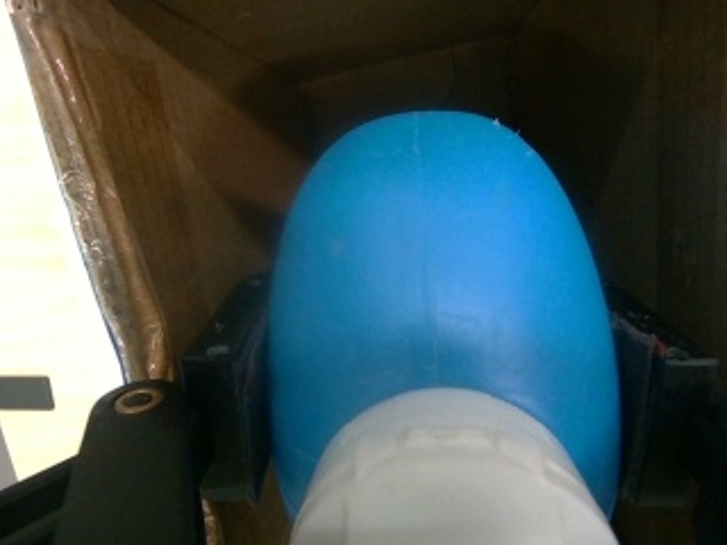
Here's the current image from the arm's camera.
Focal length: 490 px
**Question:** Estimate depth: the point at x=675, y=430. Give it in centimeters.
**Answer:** 7.1cm

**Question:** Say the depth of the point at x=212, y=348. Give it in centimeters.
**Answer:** 7.2cm

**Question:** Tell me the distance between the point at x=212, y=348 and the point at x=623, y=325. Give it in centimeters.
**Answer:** 6.5cm

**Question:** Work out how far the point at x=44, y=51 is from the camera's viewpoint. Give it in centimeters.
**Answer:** 6.9cm

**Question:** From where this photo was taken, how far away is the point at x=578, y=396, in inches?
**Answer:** 2.9in

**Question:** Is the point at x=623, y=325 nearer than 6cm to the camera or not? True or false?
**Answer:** false

